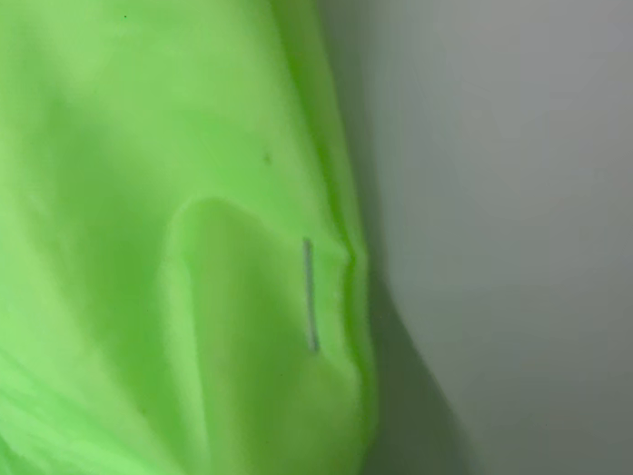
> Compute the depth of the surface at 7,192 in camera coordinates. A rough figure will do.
about 8 centimeters
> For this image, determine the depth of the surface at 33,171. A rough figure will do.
about 8 centimeters
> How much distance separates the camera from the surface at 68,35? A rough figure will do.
about 7 centimeters
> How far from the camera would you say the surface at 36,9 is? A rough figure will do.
about 7 centimeters
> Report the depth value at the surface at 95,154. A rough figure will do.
about 8 centimeters
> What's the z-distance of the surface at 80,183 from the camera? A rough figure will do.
about 8 centimeters
